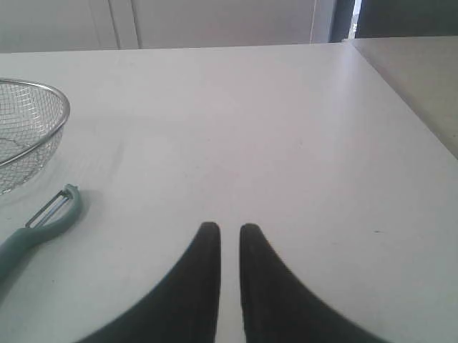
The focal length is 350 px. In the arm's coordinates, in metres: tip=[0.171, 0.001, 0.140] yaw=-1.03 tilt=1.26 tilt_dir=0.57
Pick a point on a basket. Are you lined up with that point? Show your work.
Basket: pixel (33, 108)
Spot straight below the gripper: below the picture
Error right in the picture ~ -0.248 m
Error up in the picture ~ 0.305 m
Picture right, in the arm's axes = (cos(yaw), sin(yaw)) = (cos(-1.03), sin(-1.03)) = (0.515, -0.857)
Picture up, in the arm's axes = (-sin(yaw), cos(yaw)) = (0.857, 0.515)
Move = error right * picture right + error up * picture up = -0.248 * (0.515, -0.857) + 0.305 * (0.857, 0.515) = (0.134, 0.370) m
Goal = tip + move = (0.171, 0.001) + (0.134, 0.370) = (0.305, 0.371) m
Distance to move = sqrt(0.134**2 + 0.370**2) = 0.394 m
Lined up (within 0.02 m)? 0.394 >= 0.02, so no
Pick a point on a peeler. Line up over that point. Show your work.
Peeler: pixel (37, 231)
Spot straight below the gripper: below the picture
Error right in the picture ~ -0.178 m
Error up in the picture ~ 0.131 m
Picture right, in the arm's axes = (cos(yaw), sin(yaw)) = (cos(-1.03), sin(-1.03)) = (0.515, -0.857)
Picture up, in the arm's axes = (-sin(yaw), cos(yaw)) = (0.857, 0.515)
Move = error right * picture right + error up * picture up = -0.178 * (0.515, -0.857) + 0.131 * (0.857, 0.515) = (0.021, 0.220) m
Goal = tip + move = (0.171, 0.001) + (0.021, 0.220) = (0.192, 0.221) m
Distance to move = sqrt(0.021**2 + 0.220**2) = 0.221 m
Already lined up (within 0.02 m)? 0.221 >= 0.02, so no
